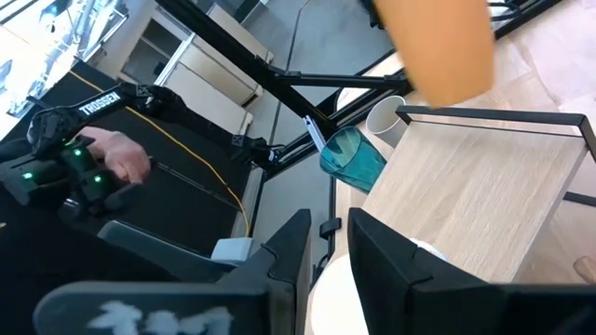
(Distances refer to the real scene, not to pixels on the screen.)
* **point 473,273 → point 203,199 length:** 2.5 metres.
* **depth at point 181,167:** 2.5 metres.
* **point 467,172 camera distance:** 0.3 metres.
